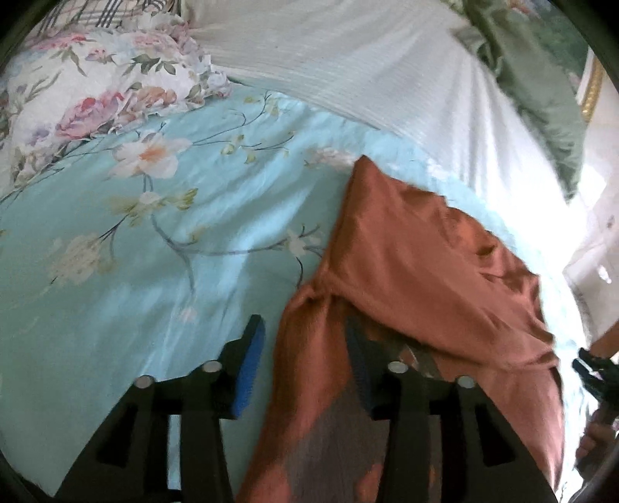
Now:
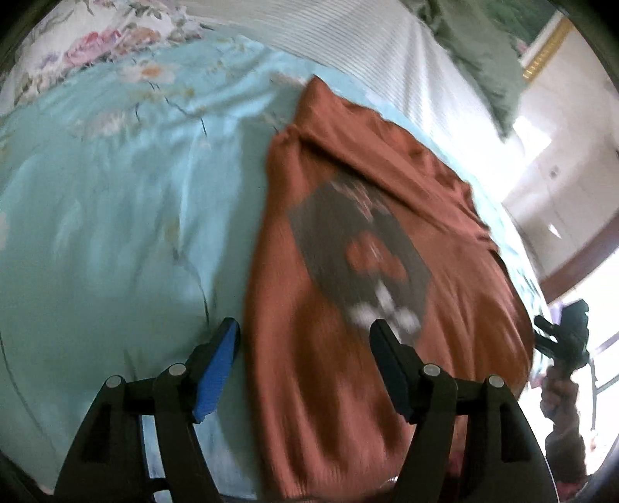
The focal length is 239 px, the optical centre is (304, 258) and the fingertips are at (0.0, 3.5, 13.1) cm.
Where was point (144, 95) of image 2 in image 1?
[127, 206]
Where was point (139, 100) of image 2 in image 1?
[119, 217]
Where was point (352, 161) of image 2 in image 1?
[404, 325]
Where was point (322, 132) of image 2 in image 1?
[367, 271]
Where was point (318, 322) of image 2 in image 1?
out of view
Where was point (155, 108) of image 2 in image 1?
[134, 237]
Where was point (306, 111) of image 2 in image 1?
[348, 229]
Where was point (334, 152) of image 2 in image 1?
[378, 316]
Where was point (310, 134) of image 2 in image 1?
[345, 291]
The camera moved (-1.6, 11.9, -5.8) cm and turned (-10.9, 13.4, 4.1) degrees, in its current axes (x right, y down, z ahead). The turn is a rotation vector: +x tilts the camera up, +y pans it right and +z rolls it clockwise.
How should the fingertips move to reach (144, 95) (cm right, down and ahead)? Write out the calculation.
In image 1: (127, 206)
Lens distortion: too large to triangulate
Depth ≈ 16.2 cm
Right of the camera ≈ -16.9 cm
Down from the camera ≈ -17.2 cm
From the fingertips = (right, down, depth) - fingertips = (-16.9, -17.2, 16.2) - (0.0, 3.5, 13.1) = (-16.9, -20.7, 3.1) cm
Between the fingers? no
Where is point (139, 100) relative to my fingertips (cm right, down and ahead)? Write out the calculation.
In image 1: (119, 217)
Lens distortion: too large to triangulate
Depth ≈ 15.4 cm
Right of the camera ≈ -16.5 cm
Down from the camera ≈ -15.8 cm
From the fingertips = (right, down, depth) - fingertips = (-16.5, -15.8, 15.4) - (0.0, 3.5, 13.1) = (-16.5, -19.3, 2.3) cm
Between the fingers? no
